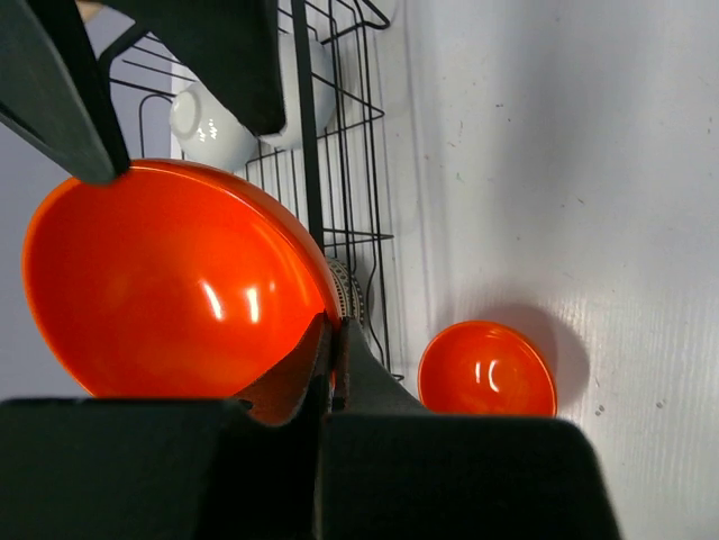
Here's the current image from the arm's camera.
Q1. Relative to the camera, is the spot at column 290, row 221 nearer than the spot at column 80, row 326? Write 1 for yes and 0 for no.
A1. 1

Q2. Let me know the depth of the spot at column 422, row 117. In centimeters, please. Just the number.
A2. 42.2

Q3. Could you work out the distance between the spot at column 264, row 233 and the spot at column 227, row 213? In centimeters, please. Just the number.
A3. 1.5

Q4. What depth does the camera see the spot at column 673, row 503 at? In centimeters, please. Just the number.
A4. 31.7

Q5. Distance of the spot at column 264, row 233 from the lens? In centimeters, please. Just the number.
A5. 16.4

